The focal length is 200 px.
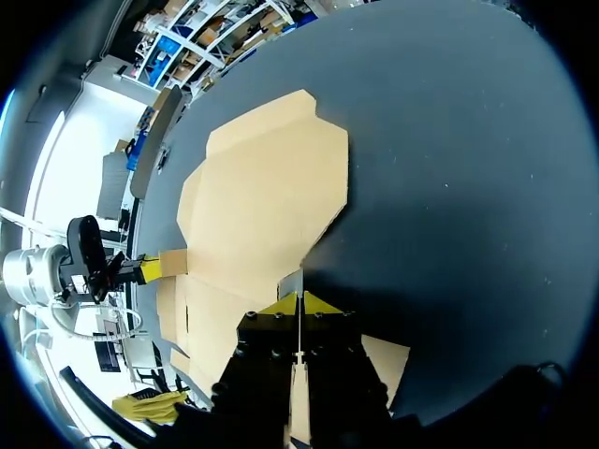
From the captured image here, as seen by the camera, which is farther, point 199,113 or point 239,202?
point 199,113

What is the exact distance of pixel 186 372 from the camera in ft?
0.69

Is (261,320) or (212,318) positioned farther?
(212,318)

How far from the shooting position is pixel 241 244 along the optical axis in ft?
0.61

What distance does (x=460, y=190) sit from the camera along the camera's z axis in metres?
0.09

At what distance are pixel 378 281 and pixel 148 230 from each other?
590 mm

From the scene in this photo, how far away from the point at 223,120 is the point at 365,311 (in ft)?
1.11

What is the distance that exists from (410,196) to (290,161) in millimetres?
106

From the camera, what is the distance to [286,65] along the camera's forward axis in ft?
0.73

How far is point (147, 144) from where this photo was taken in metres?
1.27

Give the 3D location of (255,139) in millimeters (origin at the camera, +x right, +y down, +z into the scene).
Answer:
(-53, -99, 210)

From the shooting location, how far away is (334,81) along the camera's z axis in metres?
0.17

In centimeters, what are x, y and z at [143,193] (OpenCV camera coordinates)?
(-139.4, -28.1, 131.6)

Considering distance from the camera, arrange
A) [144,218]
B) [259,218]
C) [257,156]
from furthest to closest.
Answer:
1. [144,218]
2. [257,156]
3. [259,218]

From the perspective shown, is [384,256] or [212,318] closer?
[384,256]

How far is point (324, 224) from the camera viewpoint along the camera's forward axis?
0.14m

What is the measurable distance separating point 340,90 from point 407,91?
0.221ft

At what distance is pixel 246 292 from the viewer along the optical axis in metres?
0.17

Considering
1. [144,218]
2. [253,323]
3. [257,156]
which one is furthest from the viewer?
[144,218]

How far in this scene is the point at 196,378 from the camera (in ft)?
0.65

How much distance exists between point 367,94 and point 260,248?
169 millimetres

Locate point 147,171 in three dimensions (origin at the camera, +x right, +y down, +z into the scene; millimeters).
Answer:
(-1397, -483, 1338)

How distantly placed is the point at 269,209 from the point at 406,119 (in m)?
0.14
